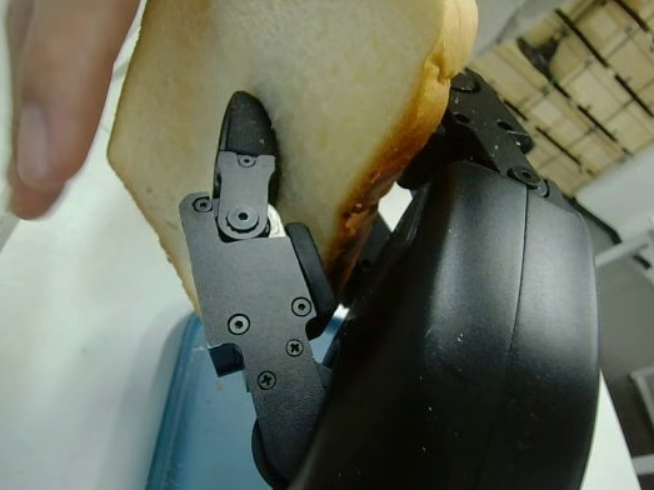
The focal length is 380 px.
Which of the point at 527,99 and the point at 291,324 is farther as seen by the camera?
the point at 527,99

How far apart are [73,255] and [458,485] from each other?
22.0 centimetres

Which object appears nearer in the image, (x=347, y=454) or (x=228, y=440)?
(x=347, y=454)

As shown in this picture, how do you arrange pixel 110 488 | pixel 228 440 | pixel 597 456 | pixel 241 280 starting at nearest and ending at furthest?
pixel 241 280 < pixel 110 488 < pixel 228 440 < pixel 597 456

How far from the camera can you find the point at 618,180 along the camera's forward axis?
2.827 meters

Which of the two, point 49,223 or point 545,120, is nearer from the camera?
point 49,223

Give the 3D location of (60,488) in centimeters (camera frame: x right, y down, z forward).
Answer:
(-11.0, 10.1, 15.2)

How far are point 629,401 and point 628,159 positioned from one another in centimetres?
176.0

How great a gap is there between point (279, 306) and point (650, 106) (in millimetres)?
3352

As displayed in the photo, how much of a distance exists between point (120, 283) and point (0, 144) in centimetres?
10.4

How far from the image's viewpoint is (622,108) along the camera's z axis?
2497 mm

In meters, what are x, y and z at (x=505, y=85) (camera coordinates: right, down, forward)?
(1.205, -1.074, 2.528)

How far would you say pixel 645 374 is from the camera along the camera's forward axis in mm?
2083

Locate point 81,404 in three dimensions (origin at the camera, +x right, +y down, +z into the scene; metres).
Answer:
(-0.113, 0.073, 0.171)

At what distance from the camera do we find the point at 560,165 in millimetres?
2818

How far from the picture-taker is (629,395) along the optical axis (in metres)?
1.970

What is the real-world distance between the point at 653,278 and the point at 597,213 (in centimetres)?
77.3

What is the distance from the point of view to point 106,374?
18.3 centimetres

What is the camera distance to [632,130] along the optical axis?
2578mm

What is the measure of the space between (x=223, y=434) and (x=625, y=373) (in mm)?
2640

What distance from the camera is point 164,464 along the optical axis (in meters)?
0.175

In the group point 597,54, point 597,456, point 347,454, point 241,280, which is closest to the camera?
point 347,454

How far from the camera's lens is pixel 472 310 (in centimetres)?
6.0
